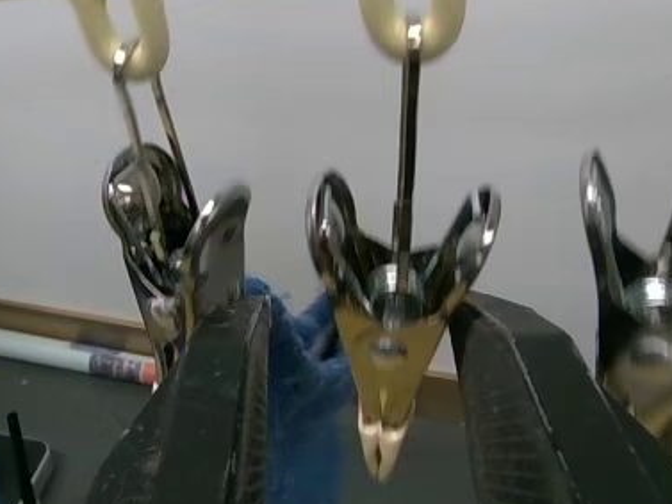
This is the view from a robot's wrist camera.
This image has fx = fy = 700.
Query: Is the camera more than 10 cm away from the spot at (x=179, y=415)? Yes or no?
Result: no
Query: Is the spot at (x=416, y=319) located more distant from the camera compared to the spot at (x=196, y=412)? Yes or no?
Result: yes
Query: Please tell me the depth of the spot at (x=202, y=351) as seen from the camera.
Result: 7.9 cm
Query: Checking: how far is the spot at (x=236, y=389) from my camera right now?
Result: 7.3 cm
Query: Check whether the distance from the camera to the spot at (x=530, y=325) is below 18 cm. Yes or no?
Result: yes
